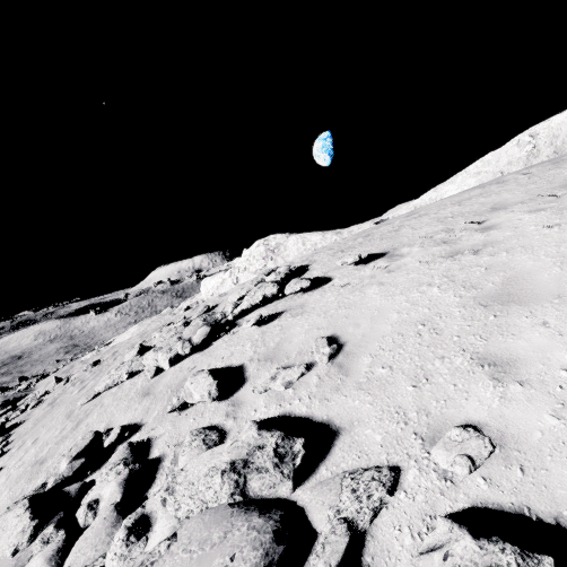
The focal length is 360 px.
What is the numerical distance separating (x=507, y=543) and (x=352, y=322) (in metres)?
4.17

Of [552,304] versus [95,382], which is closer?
[552,304]

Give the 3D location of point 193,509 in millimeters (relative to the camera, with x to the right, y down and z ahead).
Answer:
(-1054, 2684, 4169)

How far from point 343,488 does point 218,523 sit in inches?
55.0

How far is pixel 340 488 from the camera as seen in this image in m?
3.65

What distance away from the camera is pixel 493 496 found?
2942mm

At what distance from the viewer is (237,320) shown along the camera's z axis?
1088 cm

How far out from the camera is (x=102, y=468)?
22.6ft

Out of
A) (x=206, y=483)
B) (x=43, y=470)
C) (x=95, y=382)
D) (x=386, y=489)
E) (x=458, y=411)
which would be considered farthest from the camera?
(x=95, y=382)

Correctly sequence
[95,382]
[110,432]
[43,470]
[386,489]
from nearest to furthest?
[386,489], [110,432], [43,470], [95,382]

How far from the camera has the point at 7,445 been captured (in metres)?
12.4

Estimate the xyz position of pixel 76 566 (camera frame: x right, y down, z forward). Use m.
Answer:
(-2.57, 3.54, 4.41)

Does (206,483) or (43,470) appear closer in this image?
(206,483)

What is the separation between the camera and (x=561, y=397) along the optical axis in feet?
10.9

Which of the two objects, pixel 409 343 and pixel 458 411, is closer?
pixel 458 411

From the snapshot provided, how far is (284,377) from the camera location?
5.87 metres

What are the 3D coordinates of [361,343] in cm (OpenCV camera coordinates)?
(127, 99, 574)

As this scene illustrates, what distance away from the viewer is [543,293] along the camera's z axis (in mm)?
4553

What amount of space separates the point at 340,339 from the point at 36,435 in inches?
425

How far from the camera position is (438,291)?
19.0ft

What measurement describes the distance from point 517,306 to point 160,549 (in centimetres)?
513

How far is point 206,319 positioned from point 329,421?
23.8 feet

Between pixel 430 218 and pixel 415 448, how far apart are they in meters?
7.98
